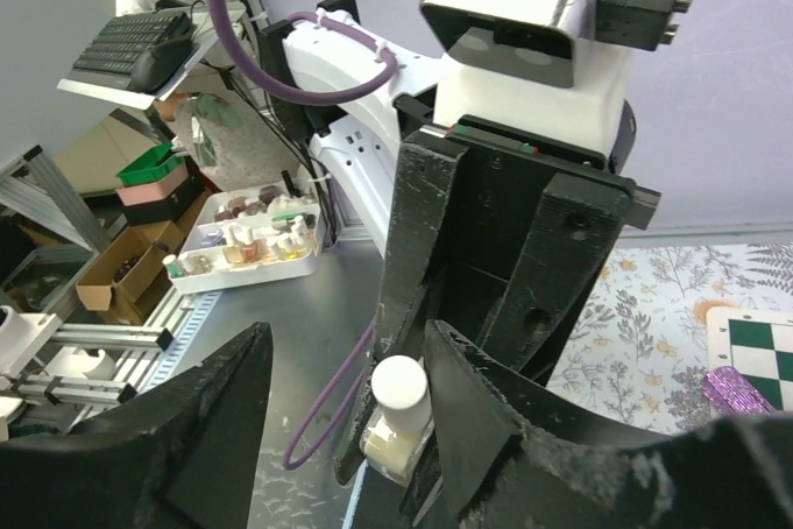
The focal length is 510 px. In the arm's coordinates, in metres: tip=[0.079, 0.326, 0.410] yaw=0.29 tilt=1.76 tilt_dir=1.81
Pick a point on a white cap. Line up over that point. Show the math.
White cap: at (398, 379)
Spot straight below the gripper: (381, 403)
Gap right in the picture ≈ 0.011 m
Gap up in the picture ≈ -0.015 m, ignoring height (the point only appears above the landing spot because of the viewpoint)
Picture right, in the arm's axes = (cos(yaw), sin(yaw)) = (cos(0.29), sin(0.29)) = (0.958, 0.286)
Picture up, in the arm's axes = (-sin(yaw), cos(yaw)) = (-0.286, 0.958)
Move = gap right × picture right + gap up × picture up = 0.011 × (0.958, 0.286) + (-0.015) × (-0.286, 0.958) = (0.015, -0.011) m
Goal = tip + move = (0.079, 0.326) + (0.015, -0.011) = (0.094, 0.315) m
Length of the move = √(0.015² + (-0.011)²) = 0.019 m
Lined up already (within 0.02 m)? 0.019 < 0.02, so yes
